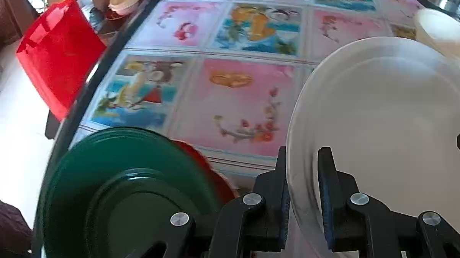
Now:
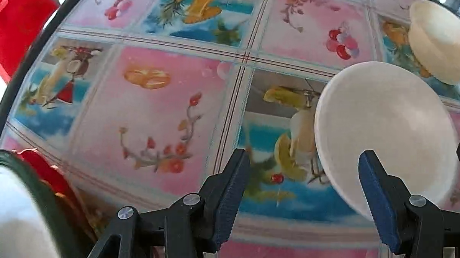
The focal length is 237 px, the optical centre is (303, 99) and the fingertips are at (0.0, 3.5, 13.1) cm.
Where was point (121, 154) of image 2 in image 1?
[219, 134]
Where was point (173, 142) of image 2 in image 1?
[262, 121]
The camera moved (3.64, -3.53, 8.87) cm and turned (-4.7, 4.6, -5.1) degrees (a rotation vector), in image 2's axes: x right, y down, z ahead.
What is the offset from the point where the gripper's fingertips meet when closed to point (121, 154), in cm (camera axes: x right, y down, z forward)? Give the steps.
Same point in image 1: (219, 134)
Lens distortion: too large to triangulate
Depth by eye ≈ 14.4 cm
Right of the camera ≈ -14.6 cm
Down from the camera ≈ 4.4 cm
Offset = (right, down, depth) - fingertips = (-14.6, 4.4, 14.4) - (0.0, 3.5, 13.1) = (-14.6, 0.9, 1.3) cm
Would closing now pinch that exact spot? no
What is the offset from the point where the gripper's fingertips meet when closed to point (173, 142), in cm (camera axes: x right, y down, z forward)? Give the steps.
Same point in image 1: (262, 121)
Lens distortion: too large to triangulate
Depth by eye ≈ 16.3 cm
Right of the camera ≈ -10.2 cm
Down from the camera ≈ 3.4 cm
Offset = (right, down, depth) - fingertips = (-10.2, 3.4, 16.3) - (0.0, 3.5, 13.1) = (-10.2, -0.1, 3.2) cm
Would closing now pinch that exact spot? no
